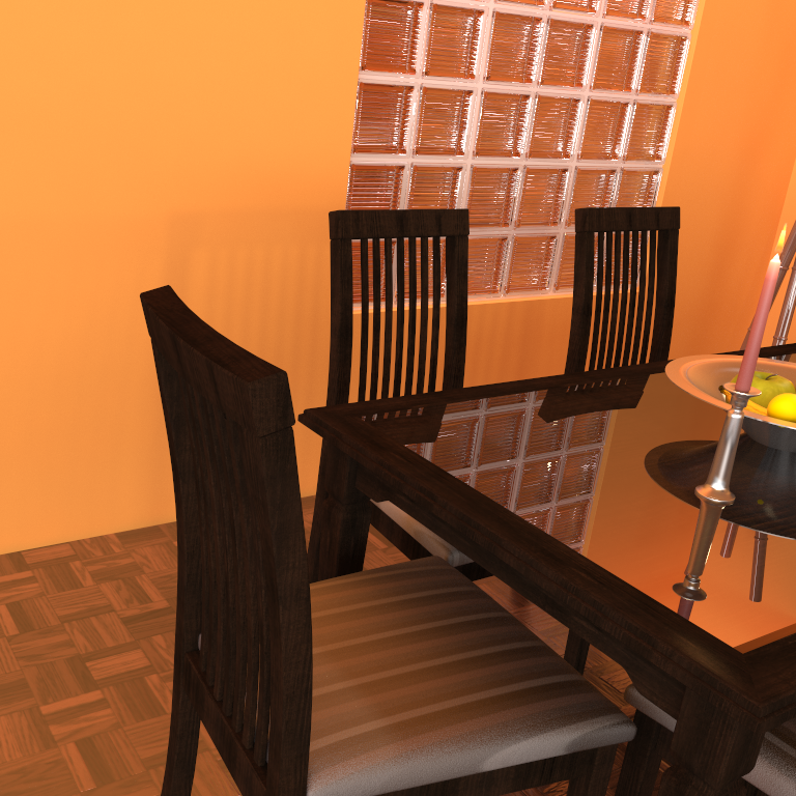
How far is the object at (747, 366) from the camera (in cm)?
103.5
